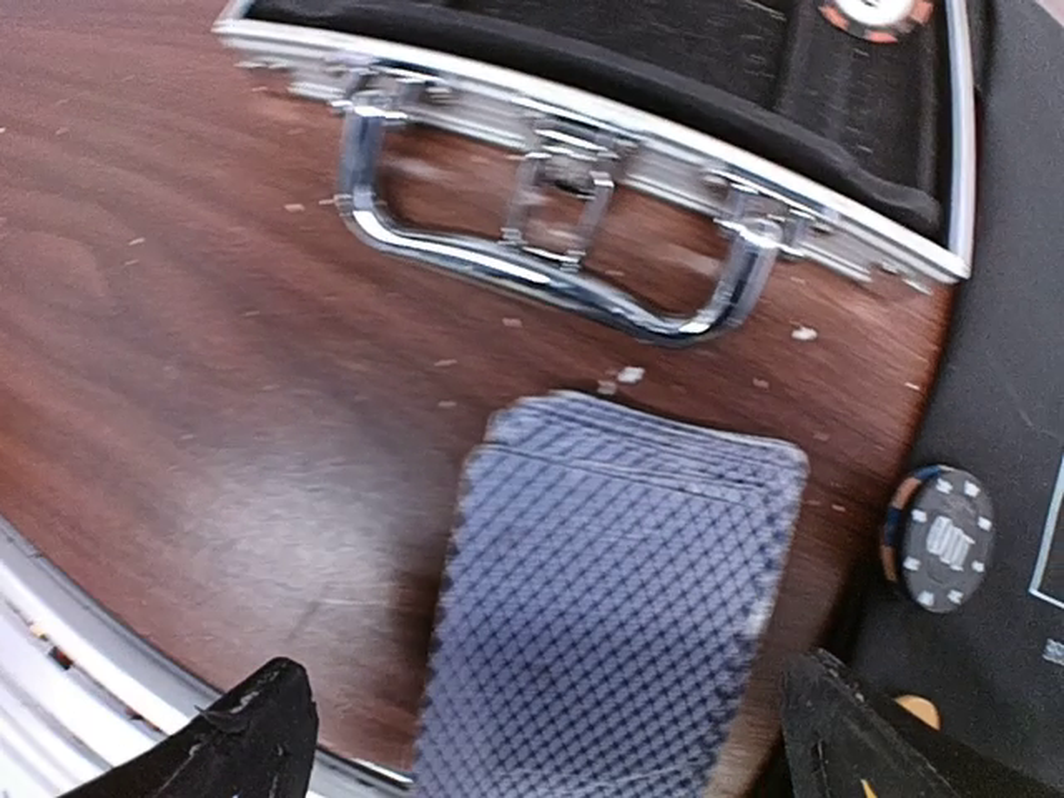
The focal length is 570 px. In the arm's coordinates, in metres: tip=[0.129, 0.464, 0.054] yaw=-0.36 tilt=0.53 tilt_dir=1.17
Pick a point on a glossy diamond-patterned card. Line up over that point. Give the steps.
Glossy diamond-patterned card: at (622, 536)
Going straight down, the gripper lands at: (547, 675)
Offset right in the image ≈ 0.015 m
Offset up in the image ≈ 0.028 m
Image right, in the arm's axes = (cos(yaw), sin(yaw)) = (cos(-0.36), sin(-0.36)) = (0.936, -0.352)
Image up, in the arm's axes = (-sin(yaw), cos(yaw)) = (0.352, 0.936)
Move = offset right × image right + offset up × image up = 0.015 × (0.936, -0.352) + 0.028 × (0.352, 0.936) = (0.024, 0.021) m
New position = tip + move = (0.129, 0.464) + (0.024, 0.021) = (0.153, 0.485) m
Length of the move = √(0.024² + 0.021²) = 0.032 m
Already lined up (within 0.02 m)? 0.032 ≥ 0.02, so no
